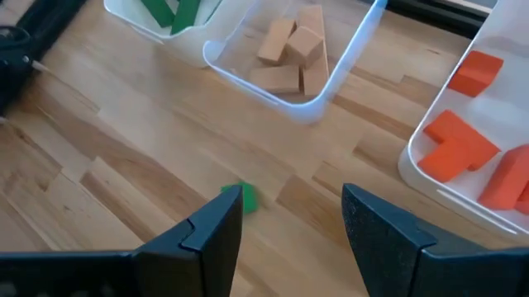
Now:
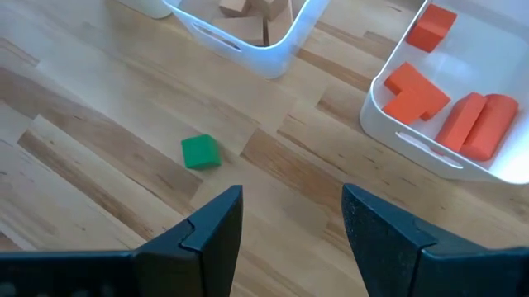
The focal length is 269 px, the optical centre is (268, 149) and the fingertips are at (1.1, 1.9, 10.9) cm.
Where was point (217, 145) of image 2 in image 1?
[254, 191]
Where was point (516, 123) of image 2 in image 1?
out of view
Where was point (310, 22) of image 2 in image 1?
[345, 69]
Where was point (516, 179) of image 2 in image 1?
out of view
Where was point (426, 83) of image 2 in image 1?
[471, 132]
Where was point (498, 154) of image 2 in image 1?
out of view
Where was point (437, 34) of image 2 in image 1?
[482, 81]
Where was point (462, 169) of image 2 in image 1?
[516, 234]
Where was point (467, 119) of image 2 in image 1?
[521, 172]
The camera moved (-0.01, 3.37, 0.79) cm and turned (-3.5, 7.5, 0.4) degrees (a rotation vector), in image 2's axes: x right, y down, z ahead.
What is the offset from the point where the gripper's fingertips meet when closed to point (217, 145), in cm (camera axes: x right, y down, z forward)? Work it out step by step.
Match in image 1: (254, 191)
Lens distortion: small
Without the rotation = (254, 191) rotated by (3.5, -7.5, -0.4) degrees = (219, 175)
Parallax in y = 175 - 145 = 30 px
Pixels from centre = 175 - 149 = 26 px
Depth = (focal length * move down - pixels from centre * move ahead) / parallax = (269 * 3.37 - 26 * 0.79) / 30 = (906.53 - 20.54) / 30 = 885.99 / 30 = 29.5 cm
Right of the camera = (x - centre x) * depth / focal length = (217 - 268) * 29.5 / 269 = -5.6 cm
Down from the camera = (y - centre y) * depth / focal length = (145 - 149) * 29.5 / 269 = -0.4 cm
Offset = (right, down, depth) - fingertips = (-5.6, -0.4, 29.5) - (1.1, 1.9, 10.9) = (-6.7, -2.3, 18.6) cm
Would the fingertips close on that exact spot? no
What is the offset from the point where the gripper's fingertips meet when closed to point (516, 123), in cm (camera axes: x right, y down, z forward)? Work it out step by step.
Match in image 1: out of view, so can't triangulate
Depth by eye ≈ 24.7 cm
Right of the camera ≈ 23.0 cm
Down from the camera ≈ -2.4 cm
Offset = (right, down, depth) - fingertips = (23.0, -2.4, 24.7) - (1.1, 1.9, 10.9) = (21.9, -4.3, 13.8) cm
Would the fingertips close on that exact spot? no
